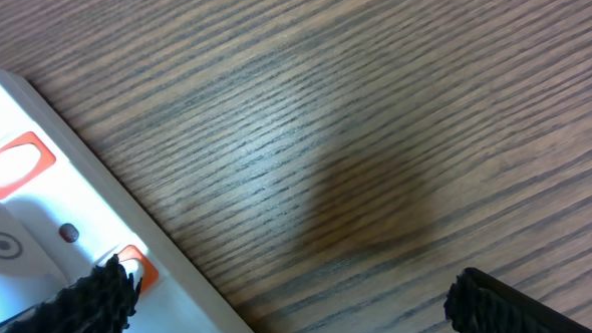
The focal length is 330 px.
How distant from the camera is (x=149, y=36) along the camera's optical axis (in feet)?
0.44

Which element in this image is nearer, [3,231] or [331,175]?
[3,231]

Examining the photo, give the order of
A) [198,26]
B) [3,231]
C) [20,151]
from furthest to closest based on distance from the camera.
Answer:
[198,26] > [20,151] > [3,231]

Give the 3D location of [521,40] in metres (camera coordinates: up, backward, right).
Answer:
(0.050, -0.127, 0.089)

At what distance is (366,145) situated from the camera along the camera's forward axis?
12.8cm

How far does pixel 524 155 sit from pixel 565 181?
19mm

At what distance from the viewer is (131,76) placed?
134 mm

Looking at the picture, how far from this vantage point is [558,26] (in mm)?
126

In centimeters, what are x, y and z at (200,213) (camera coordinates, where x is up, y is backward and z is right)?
(-1.9, -13.1, -3.8)

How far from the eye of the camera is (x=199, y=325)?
10.9 cm

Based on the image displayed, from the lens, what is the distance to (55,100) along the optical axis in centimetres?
13.5

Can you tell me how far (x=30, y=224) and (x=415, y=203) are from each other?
135 mm

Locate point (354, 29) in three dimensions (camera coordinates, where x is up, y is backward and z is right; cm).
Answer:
(5.5, -13.0, 2.4)

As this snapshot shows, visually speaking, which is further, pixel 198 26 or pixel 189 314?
pixel 198 26

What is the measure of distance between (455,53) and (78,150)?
0.15m

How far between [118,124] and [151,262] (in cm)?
5.9

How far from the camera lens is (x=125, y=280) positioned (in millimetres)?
89

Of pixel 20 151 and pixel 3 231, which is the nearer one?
pixel 3 231

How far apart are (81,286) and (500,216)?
0.458ft

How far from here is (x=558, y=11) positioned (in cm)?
12.6

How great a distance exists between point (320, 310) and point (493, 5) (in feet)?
0.46

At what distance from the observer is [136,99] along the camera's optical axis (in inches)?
5.25

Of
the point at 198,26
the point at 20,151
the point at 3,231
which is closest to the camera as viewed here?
the point at 3,231
